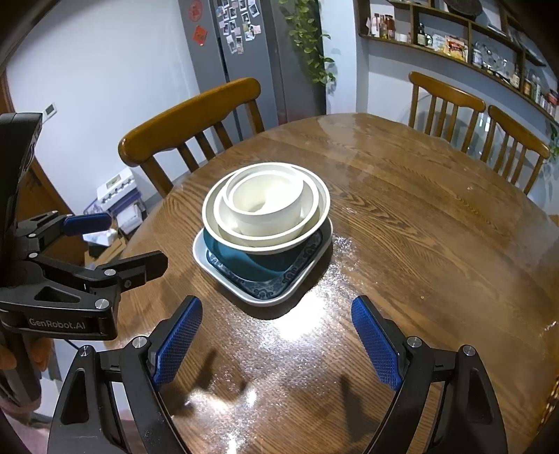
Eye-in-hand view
| the spot at pixel 249,324 vs the spot at pixel 126,111 nearer | the spot at pixel 249,324 |
| distance from camera to the spot at pixel 409,146 | 0.395 metres |
| the spot at pixel 355,94 camera range | 1.025 metres |
| the spot at pixel 227,418 depth from viewpoint | 0.147 metres |
| further back: the spot at pixel 200,63 or the spot at pixel 175,327 | the spot at pixel 200,63 |
| 3D dist the spot at pixel 409,146 to the spot at pixel 355,94 | 0.926 metres |
